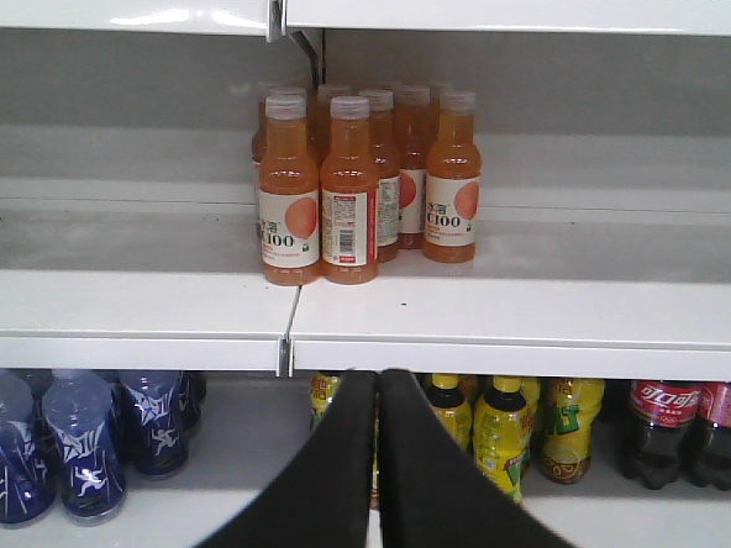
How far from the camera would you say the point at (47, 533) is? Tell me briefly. It's 29.0 inches away.
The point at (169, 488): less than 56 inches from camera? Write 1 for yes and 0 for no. 1
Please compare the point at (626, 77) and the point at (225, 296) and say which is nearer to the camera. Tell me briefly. Should be the point at (225, 296).
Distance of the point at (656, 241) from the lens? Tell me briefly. 31.8 inches.
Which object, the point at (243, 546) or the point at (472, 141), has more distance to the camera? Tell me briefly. I'd go with the point at (472, 141).
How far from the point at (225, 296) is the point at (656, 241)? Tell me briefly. It comes to 22.1 inches.
